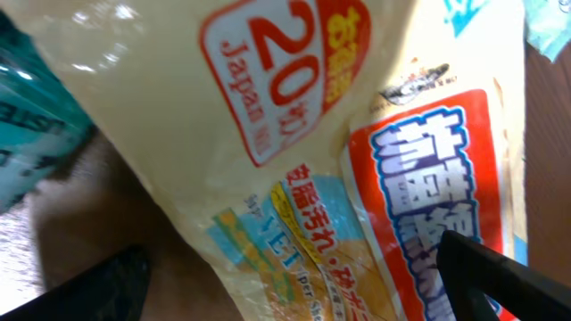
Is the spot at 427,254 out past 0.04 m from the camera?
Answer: Yes.
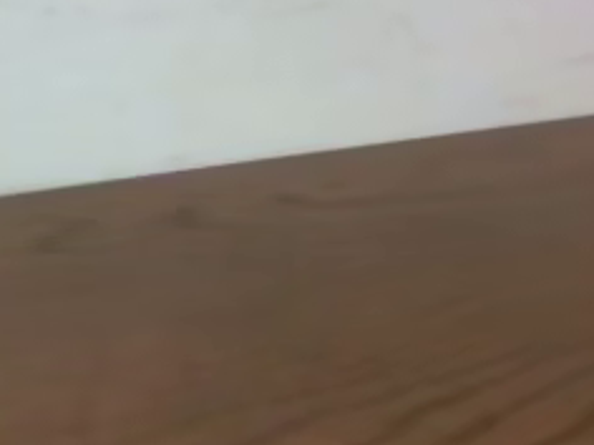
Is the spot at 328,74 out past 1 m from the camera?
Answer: No.
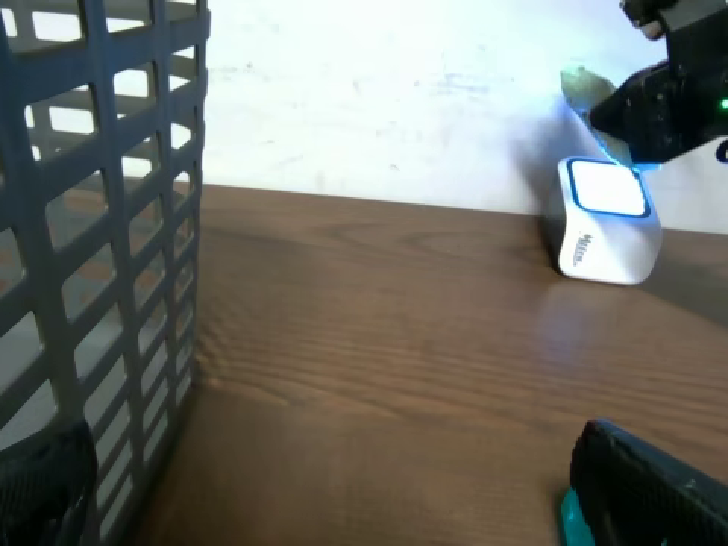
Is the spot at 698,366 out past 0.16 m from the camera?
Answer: Yes.
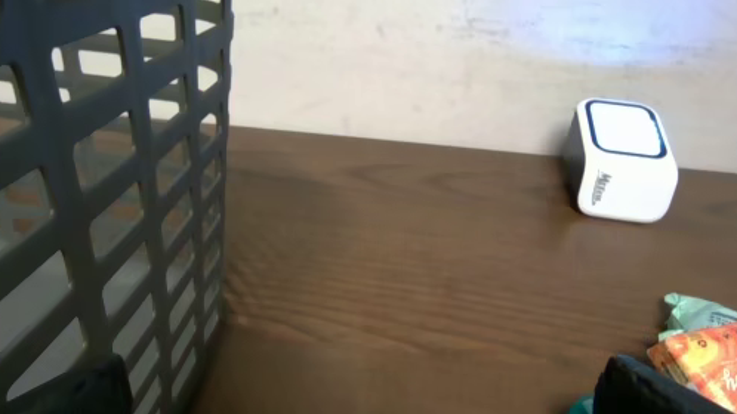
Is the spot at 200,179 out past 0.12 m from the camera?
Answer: Yes.
